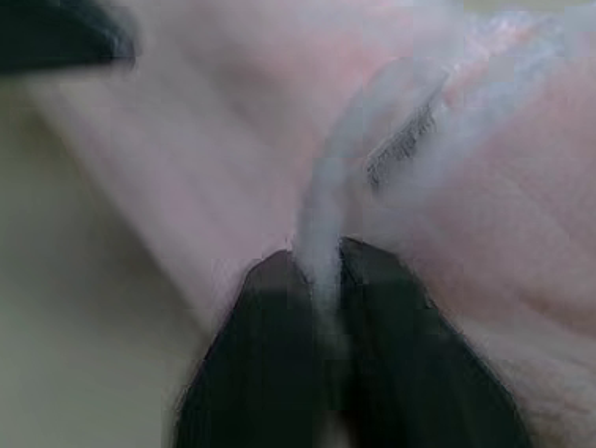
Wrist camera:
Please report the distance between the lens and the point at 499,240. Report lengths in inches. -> Around 3.7 inches.
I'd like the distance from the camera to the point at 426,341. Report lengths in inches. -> Around 2.7 inches.
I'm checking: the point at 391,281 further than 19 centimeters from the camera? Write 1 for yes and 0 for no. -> 0
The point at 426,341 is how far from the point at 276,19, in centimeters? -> Around 12.3 centimeters.
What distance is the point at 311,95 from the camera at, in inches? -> Around 5.9 inches.
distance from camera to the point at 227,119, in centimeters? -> Around 15.3 centimeters.
